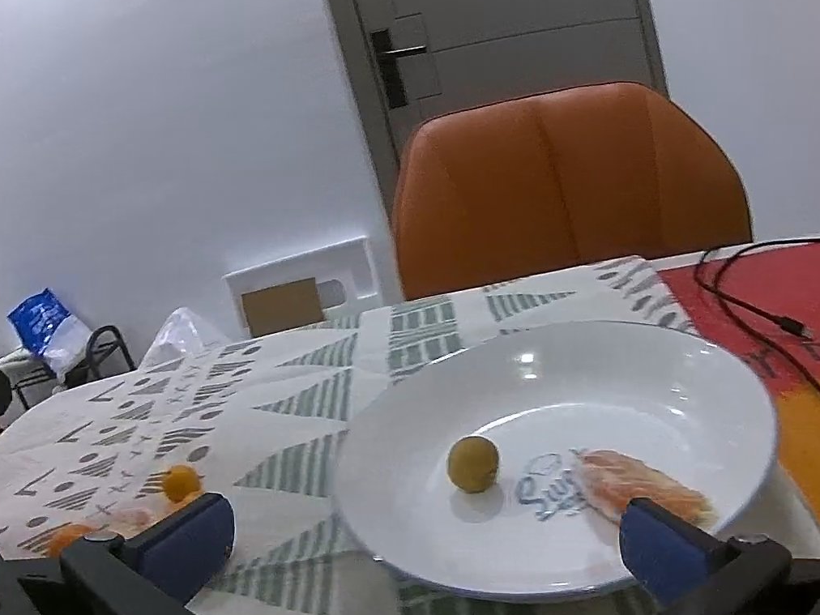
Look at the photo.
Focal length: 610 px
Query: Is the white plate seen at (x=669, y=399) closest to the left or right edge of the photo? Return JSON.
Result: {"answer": "right"}
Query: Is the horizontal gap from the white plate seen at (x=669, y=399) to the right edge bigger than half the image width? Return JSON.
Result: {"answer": "no"}
